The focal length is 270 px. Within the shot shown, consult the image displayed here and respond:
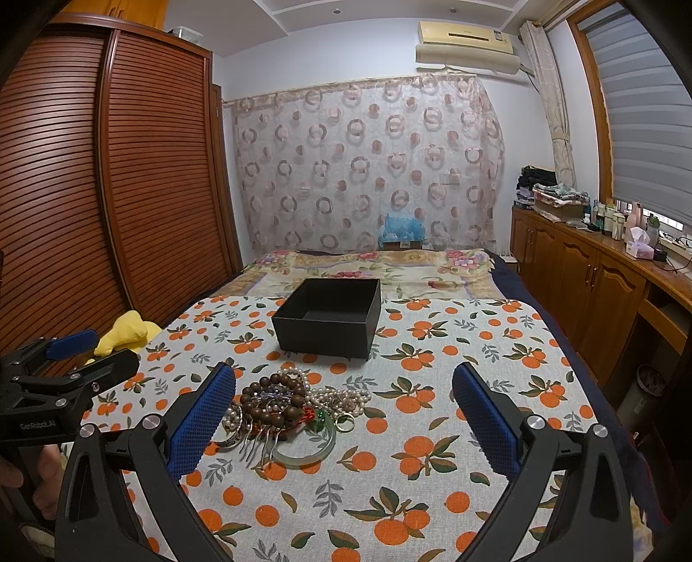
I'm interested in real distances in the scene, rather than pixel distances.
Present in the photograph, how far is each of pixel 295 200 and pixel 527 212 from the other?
193.8cm

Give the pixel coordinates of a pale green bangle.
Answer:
[305, 445]

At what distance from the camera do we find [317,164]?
2059 millimetres

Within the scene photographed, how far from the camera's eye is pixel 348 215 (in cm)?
220.5

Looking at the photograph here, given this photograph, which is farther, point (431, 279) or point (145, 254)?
point (431, 279)

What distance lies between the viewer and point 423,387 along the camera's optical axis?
28.2 centimetres

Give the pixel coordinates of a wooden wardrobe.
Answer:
(108, 194)

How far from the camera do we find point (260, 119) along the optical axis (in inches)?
75.99

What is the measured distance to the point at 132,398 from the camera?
27.6cm

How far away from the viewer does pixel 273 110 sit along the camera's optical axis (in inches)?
74.21

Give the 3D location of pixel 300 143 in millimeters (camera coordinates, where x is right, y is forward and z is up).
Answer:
(-375, 1996, 1264)

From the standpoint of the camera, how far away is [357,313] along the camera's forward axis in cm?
44.5

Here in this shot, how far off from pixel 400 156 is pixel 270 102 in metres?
1.25

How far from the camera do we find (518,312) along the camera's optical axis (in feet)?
1.25

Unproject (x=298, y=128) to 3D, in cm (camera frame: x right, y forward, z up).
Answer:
(-39.4, 194.0, 139.5)

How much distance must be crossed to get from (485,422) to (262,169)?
8.118ft

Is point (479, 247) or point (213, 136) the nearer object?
point (213, 136)

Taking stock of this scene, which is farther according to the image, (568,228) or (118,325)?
(568,228)

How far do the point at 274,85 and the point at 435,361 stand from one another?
8.372 ft
